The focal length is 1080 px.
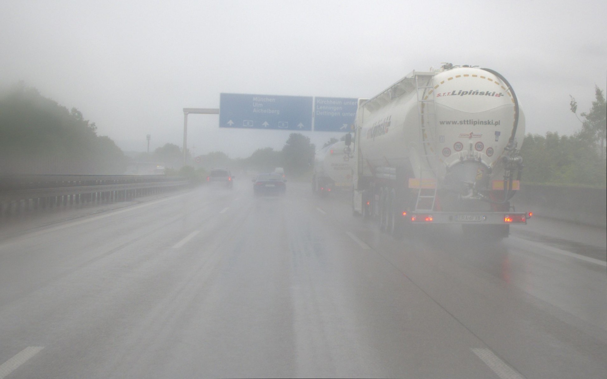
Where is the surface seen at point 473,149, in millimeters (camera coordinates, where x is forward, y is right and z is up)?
(20935, 3323, 696)

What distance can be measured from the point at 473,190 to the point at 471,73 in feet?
7.41

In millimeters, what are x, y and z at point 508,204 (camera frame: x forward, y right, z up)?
(21338, 4073, -374)

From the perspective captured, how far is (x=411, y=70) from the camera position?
21.2 meters

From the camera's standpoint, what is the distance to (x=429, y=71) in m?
21.2

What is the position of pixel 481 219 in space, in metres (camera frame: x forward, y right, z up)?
(21.00, 3.49, -0.66)

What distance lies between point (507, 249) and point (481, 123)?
2.54 metres

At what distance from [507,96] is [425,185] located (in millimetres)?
2354

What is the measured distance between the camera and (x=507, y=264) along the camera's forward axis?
21.3 metres

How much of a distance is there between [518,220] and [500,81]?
2715 millimetres

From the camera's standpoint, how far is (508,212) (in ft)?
70.0

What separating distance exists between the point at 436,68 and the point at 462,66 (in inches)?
19.7

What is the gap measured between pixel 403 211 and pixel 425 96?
7.50ft

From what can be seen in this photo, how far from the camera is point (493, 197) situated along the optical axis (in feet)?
70.0

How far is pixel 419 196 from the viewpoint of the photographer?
21372 millimetres

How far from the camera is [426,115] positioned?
21.3 metres

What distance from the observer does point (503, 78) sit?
21.1 m

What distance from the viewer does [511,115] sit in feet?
68.9
